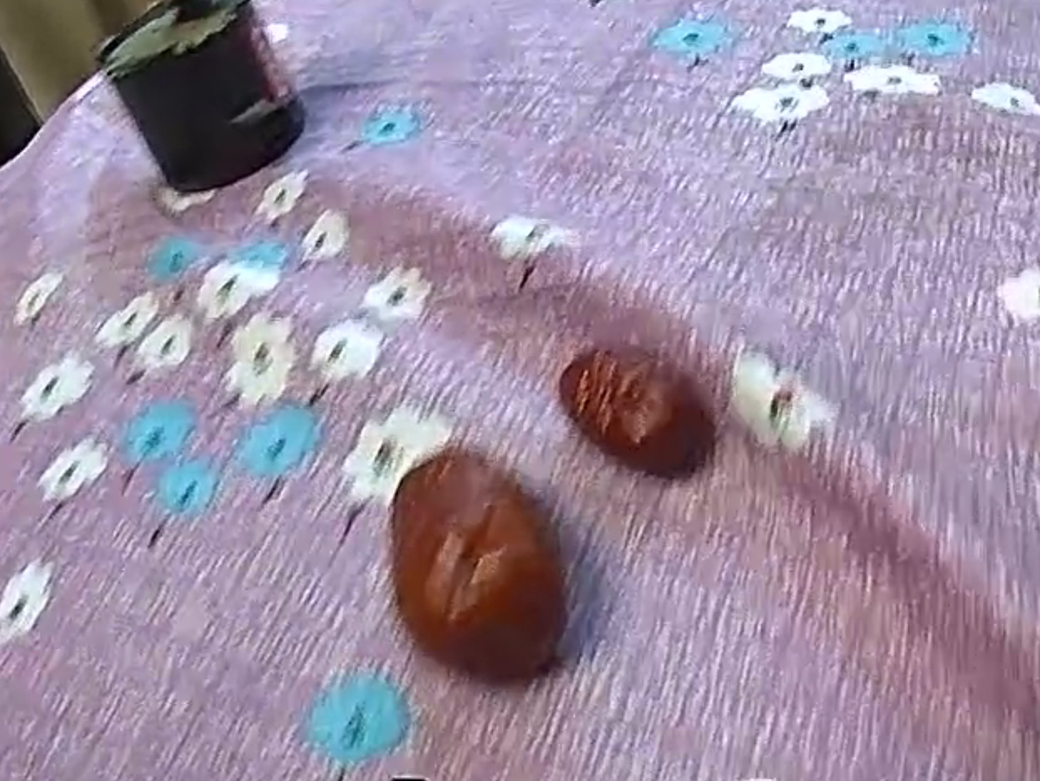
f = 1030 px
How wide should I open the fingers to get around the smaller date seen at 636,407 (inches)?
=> 0.9
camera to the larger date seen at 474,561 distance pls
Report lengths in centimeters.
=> 16.8
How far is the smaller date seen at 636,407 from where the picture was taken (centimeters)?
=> 19.2
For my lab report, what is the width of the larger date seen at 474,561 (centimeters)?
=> 3.1
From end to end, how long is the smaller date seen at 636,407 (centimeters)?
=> 3.4
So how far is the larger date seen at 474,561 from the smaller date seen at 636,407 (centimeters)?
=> 4.7
